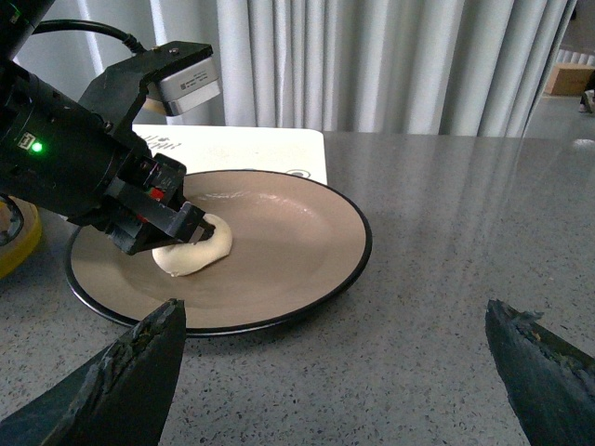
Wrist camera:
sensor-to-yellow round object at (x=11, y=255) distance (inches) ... 12.3
